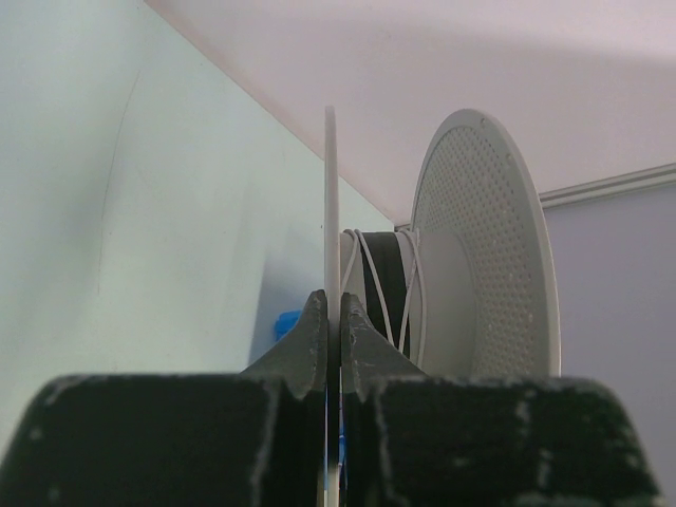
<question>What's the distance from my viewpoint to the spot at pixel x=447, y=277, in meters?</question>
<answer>approx. 0.201 m</answer>
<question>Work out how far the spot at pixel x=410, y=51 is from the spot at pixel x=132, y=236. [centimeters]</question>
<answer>approx. 42.5 cm</answer>
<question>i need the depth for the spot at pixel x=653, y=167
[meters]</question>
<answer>approx. 0.798 m</answer>
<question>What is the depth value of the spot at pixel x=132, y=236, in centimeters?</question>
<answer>approx. 42.4 cm</answer>
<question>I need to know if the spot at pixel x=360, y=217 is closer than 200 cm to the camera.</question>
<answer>yep</answer>
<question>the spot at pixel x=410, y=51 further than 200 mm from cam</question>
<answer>yep</answer>
